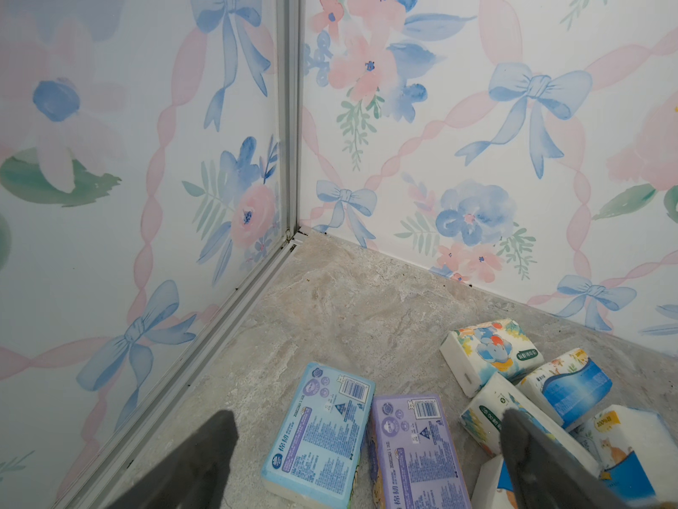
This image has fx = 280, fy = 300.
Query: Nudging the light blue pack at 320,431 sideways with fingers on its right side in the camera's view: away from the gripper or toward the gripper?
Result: away from the gripper
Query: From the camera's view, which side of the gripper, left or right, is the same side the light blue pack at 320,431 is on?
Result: left
